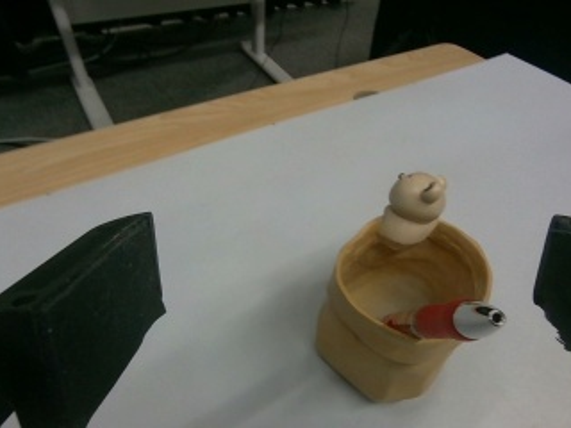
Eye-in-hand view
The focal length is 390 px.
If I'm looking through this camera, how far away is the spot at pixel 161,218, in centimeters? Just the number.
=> 29.7
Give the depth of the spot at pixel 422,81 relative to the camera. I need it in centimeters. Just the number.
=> 46.8
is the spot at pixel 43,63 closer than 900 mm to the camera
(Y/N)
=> N.
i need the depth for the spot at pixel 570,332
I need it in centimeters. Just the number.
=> 7.6
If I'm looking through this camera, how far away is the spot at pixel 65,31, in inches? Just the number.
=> 54.9
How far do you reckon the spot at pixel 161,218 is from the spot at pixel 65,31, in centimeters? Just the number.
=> 143.8
